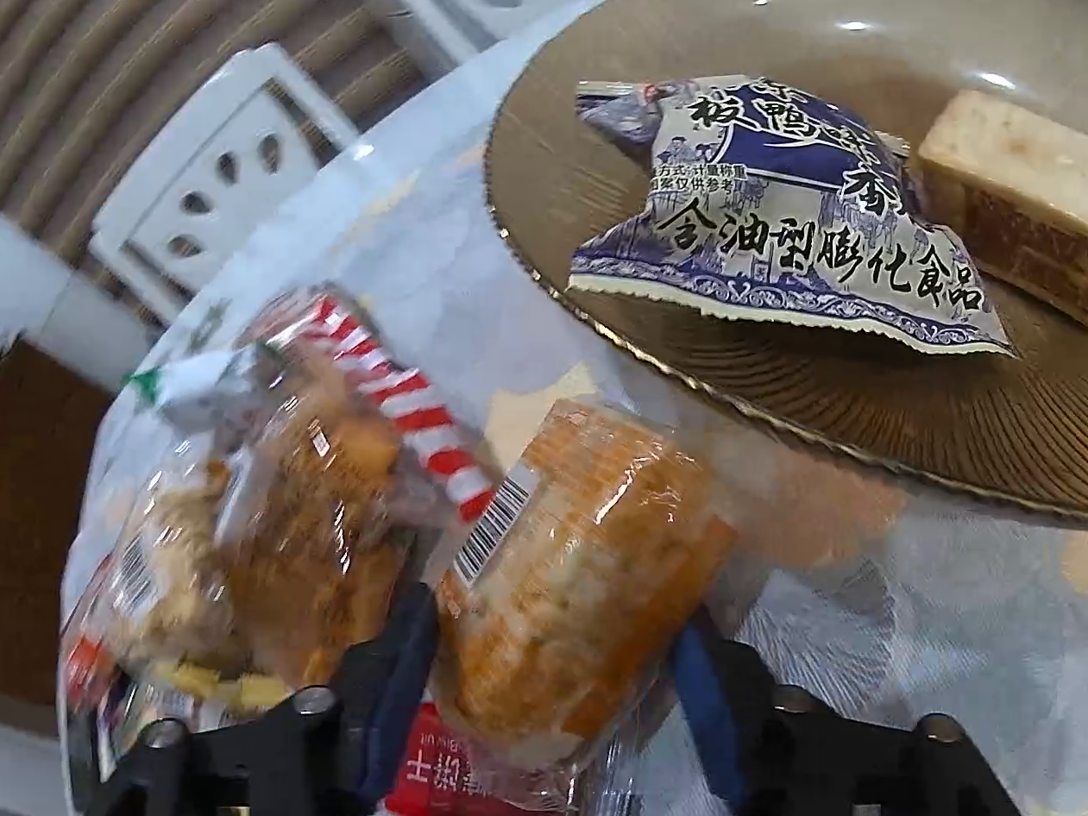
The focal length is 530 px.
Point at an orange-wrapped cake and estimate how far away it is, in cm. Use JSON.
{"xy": [581, 567], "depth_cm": 9.8}
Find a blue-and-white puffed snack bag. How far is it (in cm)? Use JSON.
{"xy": [780, 230], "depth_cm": 10.4}
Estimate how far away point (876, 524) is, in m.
0.115
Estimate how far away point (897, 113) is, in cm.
13.5
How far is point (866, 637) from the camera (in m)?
0.106
